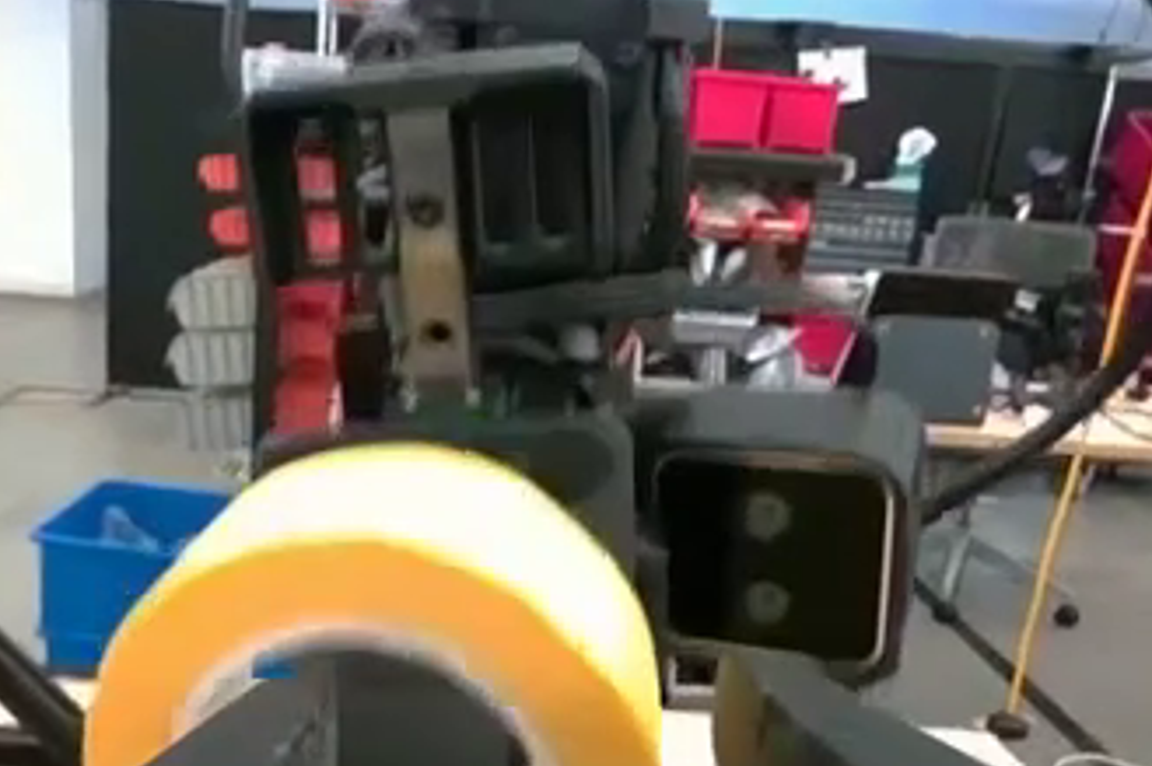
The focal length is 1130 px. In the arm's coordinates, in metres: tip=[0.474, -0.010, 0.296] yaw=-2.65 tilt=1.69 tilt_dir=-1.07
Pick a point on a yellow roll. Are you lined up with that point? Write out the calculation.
Yellow roll: pixel (379, 739)
Going straight down, the gripper lands at: (522, 694)
Offset right in the picture ≈ -0.013 m
Offset up in the picture ≈ 0.017 m (as if seen from straight overhead; perspective puts the point's pixel below the landing spot)
Picture right, in the arm's axes = (cos(yaw), sin(yaw)) = (cos(-2.65), sin(-2.65)) = (-0.882, -0.472)
Picture up, in the arm's axes = (-sin(yaw), cos(yaw)) = (0.472, -0.882)
Move = offset right × picture right + offset up × picture up = -0.013 × (-0.882, -0.472) + 0.017 × (0.472, -0.882) = (0.019, -0.009) m
Goal = tip + move = (0.474, -0.010) + (0.019, -0.009) = (0.493, -0.019) m
Distance to move = √(0.019² + (-0.009)²) = 0.021 m
Lined up (within 0.02 m)? 0.021 ≥ 0.02, so no
